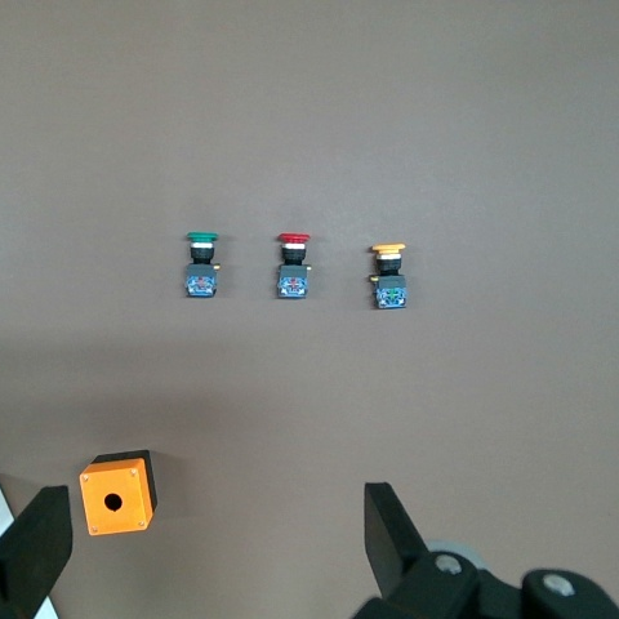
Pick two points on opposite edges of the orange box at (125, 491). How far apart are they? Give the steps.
Real size ≈ 8.4 cm
Endpoints: (83, 498), (153, 488)
Size in the image = √((153 − 83)² + (498 − 488)²) = 71 px
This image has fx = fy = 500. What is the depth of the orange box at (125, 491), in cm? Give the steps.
Depth = focal length × real size / size in the image = 500 × 8.4 / 71 = 59.2 cm
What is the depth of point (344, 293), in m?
0.627
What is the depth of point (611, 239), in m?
0.610
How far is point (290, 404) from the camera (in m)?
0.641
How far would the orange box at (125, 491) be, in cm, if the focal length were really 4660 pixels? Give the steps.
Depth = focal length × real size / size in the image = 4660 × 8.4 / 71 = 551.3 cm
